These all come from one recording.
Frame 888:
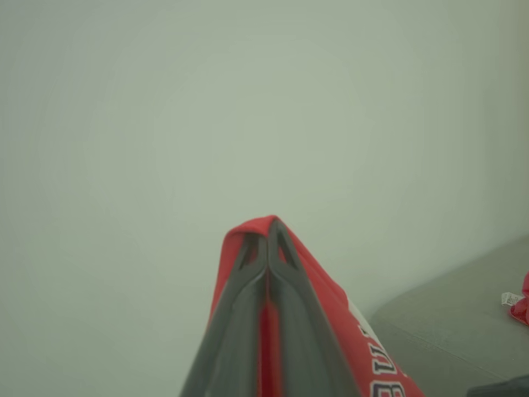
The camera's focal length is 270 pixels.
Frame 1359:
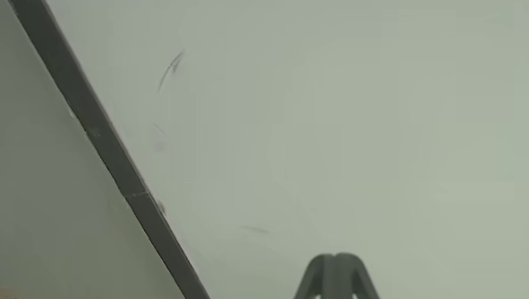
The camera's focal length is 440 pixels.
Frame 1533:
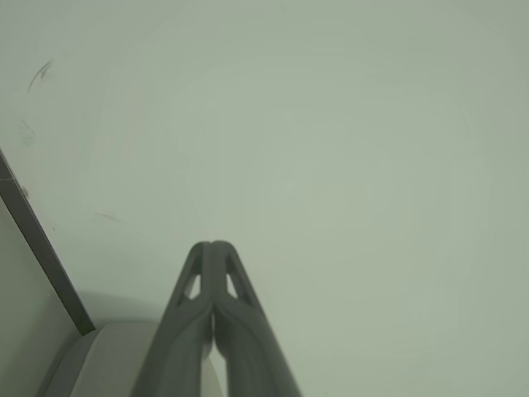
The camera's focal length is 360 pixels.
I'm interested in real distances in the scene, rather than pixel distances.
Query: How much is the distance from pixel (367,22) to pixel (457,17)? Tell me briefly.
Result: 10.5cm
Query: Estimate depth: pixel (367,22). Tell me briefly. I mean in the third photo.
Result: The depth is 45.9cm.
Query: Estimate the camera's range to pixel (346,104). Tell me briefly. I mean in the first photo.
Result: I'd estimate 59.9cm.
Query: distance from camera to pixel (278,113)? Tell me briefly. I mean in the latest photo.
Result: About 51.8cm.
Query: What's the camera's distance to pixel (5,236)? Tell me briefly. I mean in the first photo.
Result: Maybe 39.1cm.
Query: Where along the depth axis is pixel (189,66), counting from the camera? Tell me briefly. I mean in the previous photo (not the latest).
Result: I'd say 57.2cm.
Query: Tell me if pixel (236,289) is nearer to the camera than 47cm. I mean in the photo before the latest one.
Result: No
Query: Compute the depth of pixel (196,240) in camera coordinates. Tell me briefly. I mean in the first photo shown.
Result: The camera is 50.4cm from pixel (196,240).
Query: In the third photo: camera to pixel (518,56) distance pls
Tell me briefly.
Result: That's 47.8cm.
